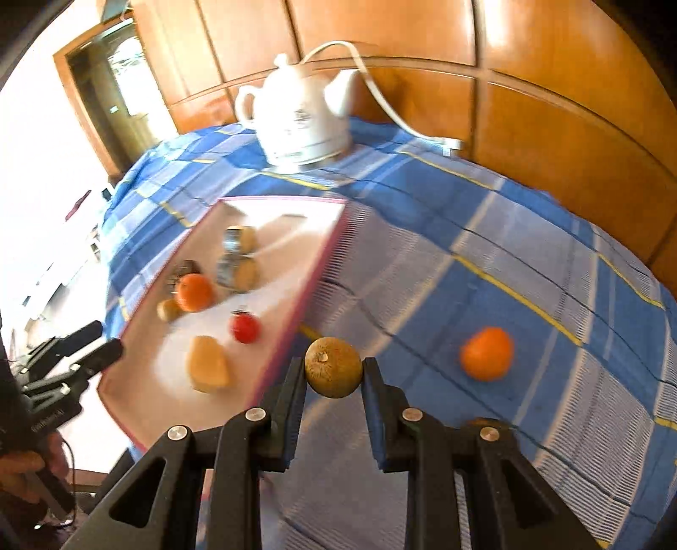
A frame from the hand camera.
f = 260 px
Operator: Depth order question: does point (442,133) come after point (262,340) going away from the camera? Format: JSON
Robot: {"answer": true}
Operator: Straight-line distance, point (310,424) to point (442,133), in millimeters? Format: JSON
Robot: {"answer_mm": 471}
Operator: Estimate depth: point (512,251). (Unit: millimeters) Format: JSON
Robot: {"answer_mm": 234}
